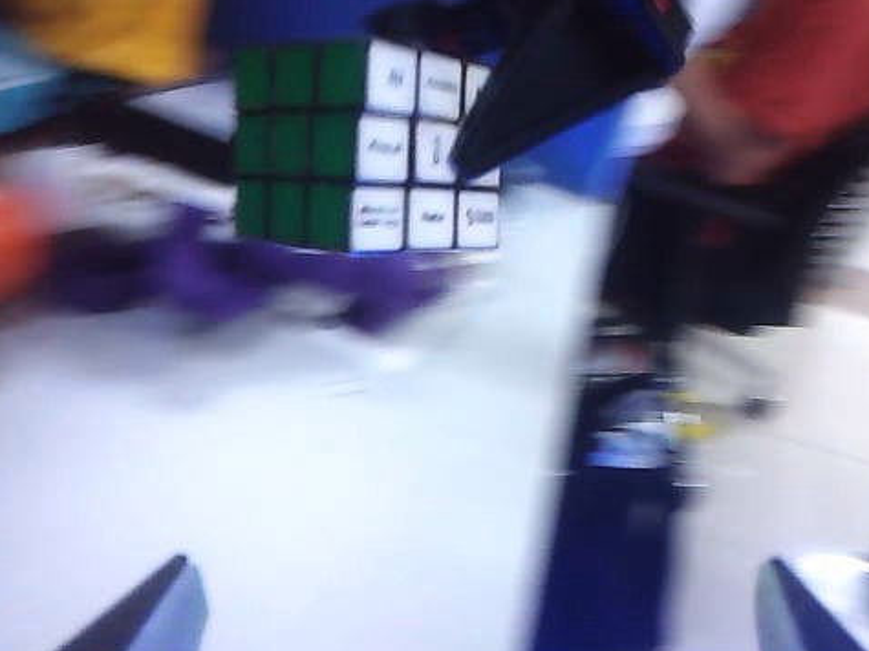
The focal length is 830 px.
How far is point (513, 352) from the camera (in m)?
0.65
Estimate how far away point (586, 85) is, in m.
0.27
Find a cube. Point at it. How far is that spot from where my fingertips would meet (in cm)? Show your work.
Where the fingertips would meet: pixel (474, 569), depth ≈ 9.5 cm
Cube: pixel (432, 205), depth ≈ 23.2 cm
Forward = object depth − fingertip depth = 23.2 − 9.5 = 13.7 cm
Right of the fingertips ≈ -2.5 cm
Down from the fingertips ≈ -4.7 cm
Distance = √(forward² + right² + down²) = √(13.7² + (-2.5)² + (-4.7)²) = 14.7 cm
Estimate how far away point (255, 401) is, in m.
0.54
